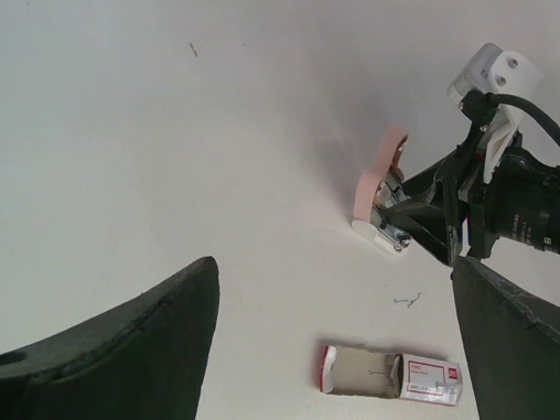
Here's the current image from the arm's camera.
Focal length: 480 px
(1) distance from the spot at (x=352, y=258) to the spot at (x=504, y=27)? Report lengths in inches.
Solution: 16 in
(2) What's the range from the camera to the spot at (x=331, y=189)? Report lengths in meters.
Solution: 0.43 m
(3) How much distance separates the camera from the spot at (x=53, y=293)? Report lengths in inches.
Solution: 13 in
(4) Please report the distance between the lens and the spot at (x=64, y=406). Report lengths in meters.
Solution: 0.07 m
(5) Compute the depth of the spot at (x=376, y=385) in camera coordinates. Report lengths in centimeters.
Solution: 41 cm
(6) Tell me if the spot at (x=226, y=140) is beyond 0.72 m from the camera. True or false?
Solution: false
